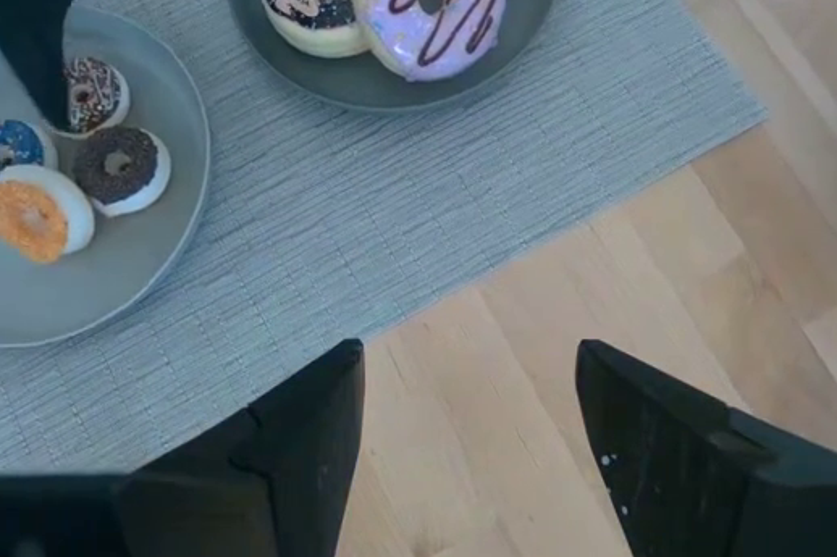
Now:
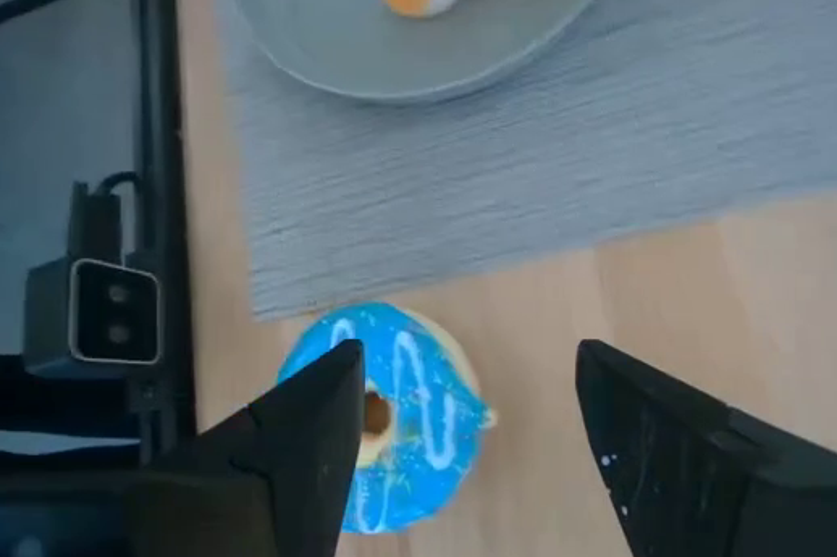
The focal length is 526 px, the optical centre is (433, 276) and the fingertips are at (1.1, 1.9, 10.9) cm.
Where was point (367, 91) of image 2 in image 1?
[56, 335]
